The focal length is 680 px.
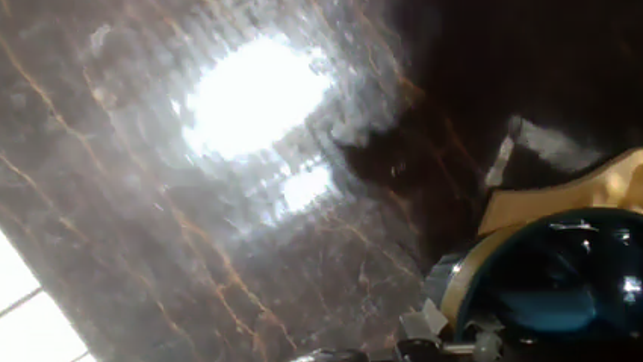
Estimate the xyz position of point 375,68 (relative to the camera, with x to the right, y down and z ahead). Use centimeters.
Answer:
(2.9, -5.9, 35.9)

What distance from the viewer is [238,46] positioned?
1.165ft

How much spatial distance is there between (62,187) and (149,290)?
0.074 m

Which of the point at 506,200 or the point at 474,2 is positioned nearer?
the point at 474,2

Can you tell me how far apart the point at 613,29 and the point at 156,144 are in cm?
24.8

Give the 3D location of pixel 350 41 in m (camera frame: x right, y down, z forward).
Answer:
(0.015, -0.072, 0.355)

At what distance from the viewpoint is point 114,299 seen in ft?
1.286

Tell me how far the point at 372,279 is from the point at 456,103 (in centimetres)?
11.0

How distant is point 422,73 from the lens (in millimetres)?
360

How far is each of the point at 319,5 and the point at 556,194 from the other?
0.527ft

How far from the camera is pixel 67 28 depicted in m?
0.352

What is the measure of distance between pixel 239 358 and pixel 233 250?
0.220 feet

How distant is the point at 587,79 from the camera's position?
36.2 cm

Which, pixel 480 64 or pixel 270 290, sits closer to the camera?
pixel 480 64

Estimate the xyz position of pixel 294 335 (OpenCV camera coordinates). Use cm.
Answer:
(-1.6, 9.0, 40.0)

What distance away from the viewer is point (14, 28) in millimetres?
351

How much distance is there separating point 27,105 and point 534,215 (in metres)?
0.274

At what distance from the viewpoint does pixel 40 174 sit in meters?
0.372

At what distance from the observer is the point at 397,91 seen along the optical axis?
0.362 meters

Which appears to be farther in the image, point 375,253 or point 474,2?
point 375,253

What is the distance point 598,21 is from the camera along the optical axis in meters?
0.354
